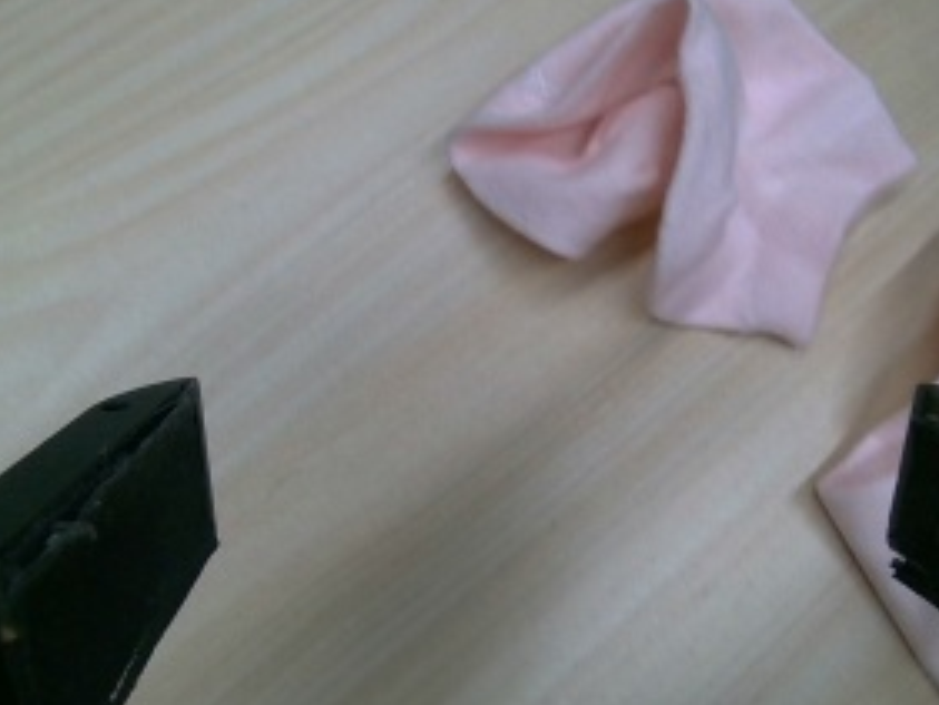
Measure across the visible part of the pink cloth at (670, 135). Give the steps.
Actual span ~ 8.8 cm
Opposite edges: (573, 38), (821, 286)
Apparent span = sqrt((821 - 573)**2 + (286 - 38)**2) = 351 px
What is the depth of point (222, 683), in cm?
15.2
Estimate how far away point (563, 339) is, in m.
0.18
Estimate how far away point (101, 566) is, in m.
0.07
